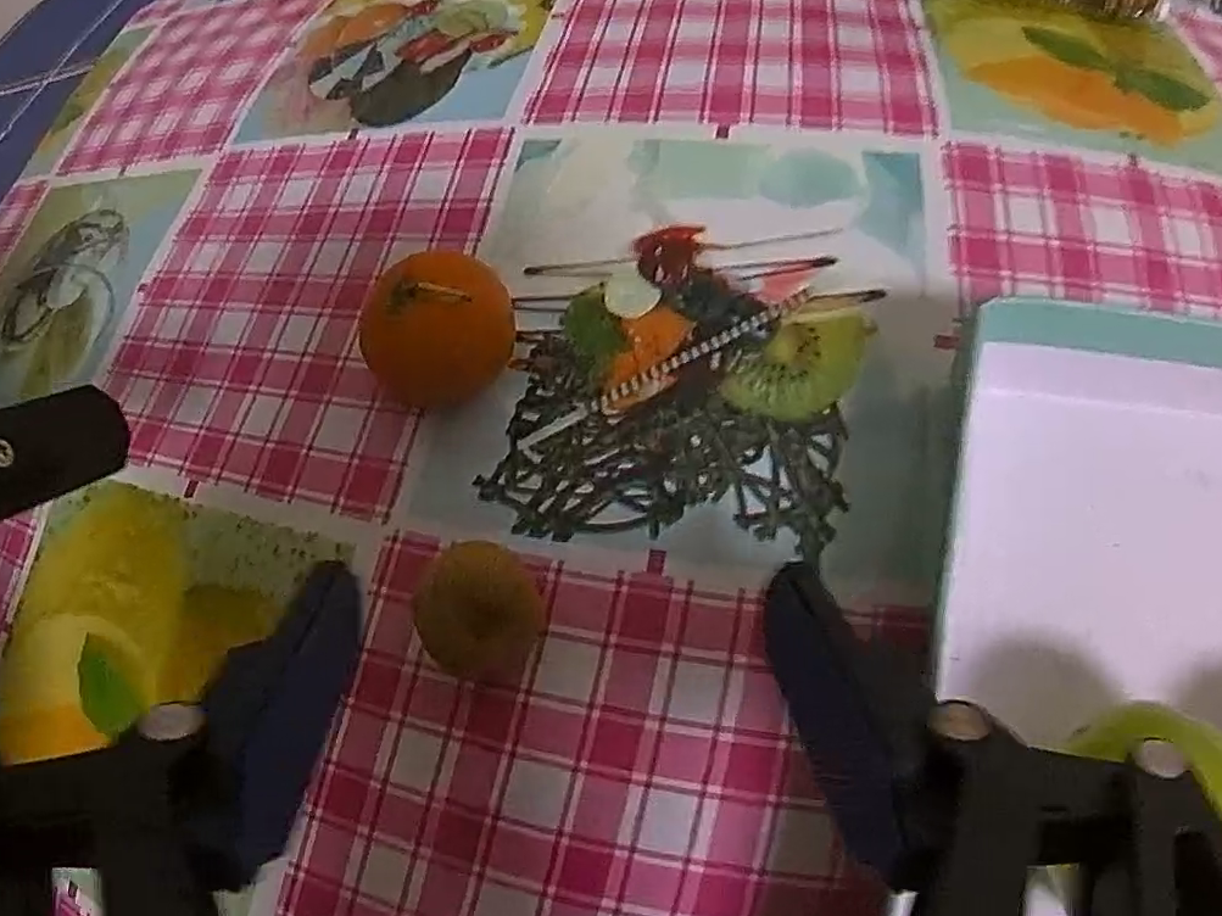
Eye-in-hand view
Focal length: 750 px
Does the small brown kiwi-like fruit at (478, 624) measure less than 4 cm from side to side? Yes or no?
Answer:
yes
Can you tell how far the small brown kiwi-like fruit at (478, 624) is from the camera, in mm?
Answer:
It's about 132 mm away.
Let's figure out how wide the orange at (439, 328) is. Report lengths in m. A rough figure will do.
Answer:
About 0.04 m, judging by the image.
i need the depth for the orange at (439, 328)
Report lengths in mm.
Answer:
159 mm or so.
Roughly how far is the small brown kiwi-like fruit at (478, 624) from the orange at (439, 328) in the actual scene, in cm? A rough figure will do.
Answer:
That's roughly 6 cm.
